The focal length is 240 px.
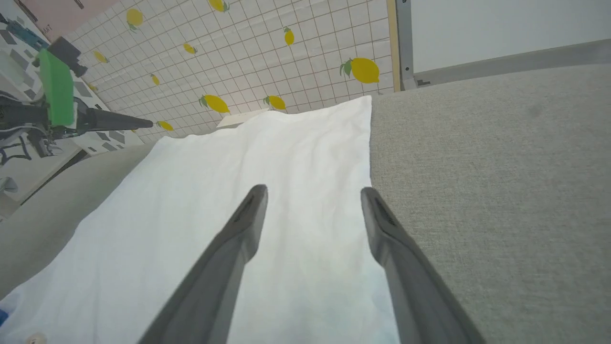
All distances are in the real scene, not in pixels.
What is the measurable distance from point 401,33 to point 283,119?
68.9 centimetres

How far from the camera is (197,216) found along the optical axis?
0.228 m

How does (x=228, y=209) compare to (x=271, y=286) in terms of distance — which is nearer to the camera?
(x=271, y=286)

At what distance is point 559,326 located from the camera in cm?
9.8

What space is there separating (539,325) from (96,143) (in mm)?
1841

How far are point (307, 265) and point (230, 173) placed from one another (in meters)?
0.150

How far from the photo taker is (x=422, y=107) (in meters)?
0.255

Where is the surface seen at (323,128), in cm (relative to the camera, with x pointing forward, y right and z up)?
(27.6, 2.1, 5.0)

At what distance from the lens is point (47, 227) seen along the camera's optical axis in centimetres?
32.5

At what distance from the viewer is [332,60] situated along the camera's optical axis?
2.423ft

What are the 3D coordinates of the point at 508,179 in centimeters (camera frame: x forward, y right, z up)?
(15.9, 13.9, -0.6)

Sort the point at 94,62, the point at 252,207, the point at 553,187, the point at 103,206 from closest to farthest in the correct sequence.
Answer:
the point at 252,207
the point at 553,187
the point at 103,206
the point at 94,62

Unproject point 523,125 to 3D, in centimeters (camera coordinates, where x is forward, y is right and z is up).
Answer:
(19.3, 18.3, 3.9)

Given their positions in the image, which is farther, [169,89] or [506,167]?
[169,89]

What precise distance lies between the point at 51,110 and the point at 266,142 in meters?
0.238

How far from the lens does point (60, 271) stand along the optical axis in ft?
0.760

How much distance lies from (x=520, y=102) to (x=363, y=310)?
24.0 centimetres

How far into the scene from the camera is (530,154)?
6.65 inches

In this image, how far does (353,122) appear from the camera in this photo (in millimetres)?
267

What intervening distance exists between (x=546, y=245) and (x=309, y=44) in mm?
746

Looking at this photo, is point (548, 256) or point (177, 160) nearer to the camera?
point (548, 256)

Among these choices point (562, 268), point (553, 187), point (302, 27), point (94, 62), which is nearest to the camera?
point (562, 268)

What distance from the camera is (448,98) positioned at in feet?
0.840
